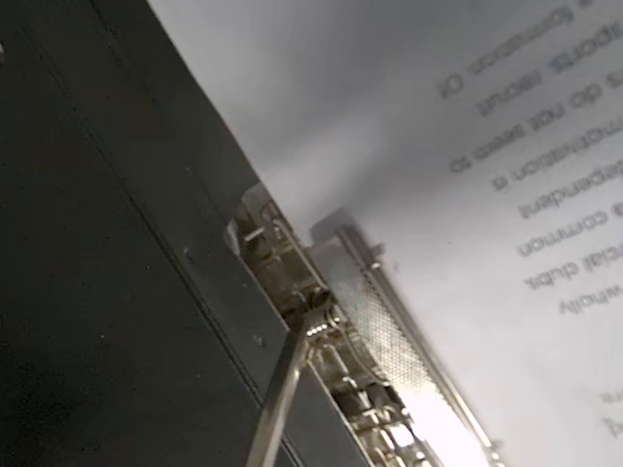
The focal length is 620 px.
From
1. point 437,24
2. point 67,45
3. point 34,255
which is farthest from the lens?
point 34,255

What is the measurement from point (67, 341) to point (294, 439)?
80 millimetres

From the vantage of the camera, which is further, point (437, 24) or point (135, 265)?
point (135, 265)

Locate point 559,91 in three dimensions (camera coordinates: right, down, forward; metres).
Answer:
(0.040, -0.021, 0.116)

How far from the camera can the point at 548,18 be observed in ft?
0.369

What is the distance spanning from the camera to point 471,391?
14.1 centimetres

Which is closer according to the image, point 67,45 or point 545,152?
point 545,152

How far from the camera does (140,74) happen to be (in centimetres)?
14.6

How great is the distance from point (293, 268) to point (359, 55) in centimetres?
4.6

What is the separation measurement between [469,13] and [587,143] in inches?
1.13

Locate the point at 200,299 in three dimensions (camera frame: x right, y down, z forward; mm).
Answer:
(-30, 17, 162)

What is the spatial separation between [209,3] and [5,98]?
0.241 feet

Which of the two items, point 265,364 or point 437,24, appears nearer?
point 437,24

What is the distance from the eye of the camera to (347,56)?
0.410ft

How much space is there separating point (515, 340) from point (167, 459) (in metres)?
0.113

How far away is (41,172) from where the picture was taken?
0.168m

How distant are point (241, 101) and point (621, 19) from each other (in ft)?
0.219

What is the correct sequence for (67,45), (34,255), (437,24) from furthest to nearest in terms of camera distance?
(34,255), (67,45), (437,24)

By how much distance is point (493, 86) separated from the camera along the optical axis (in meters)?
0.119

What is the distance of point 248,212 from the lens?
0.147 m

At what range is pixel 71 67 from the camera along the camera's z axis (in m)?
0.153

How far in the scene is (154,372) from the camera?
0.582ft

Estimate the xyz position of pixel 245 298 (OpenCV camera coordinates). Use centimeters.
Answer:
(-1.8, 1.6, 15.6)
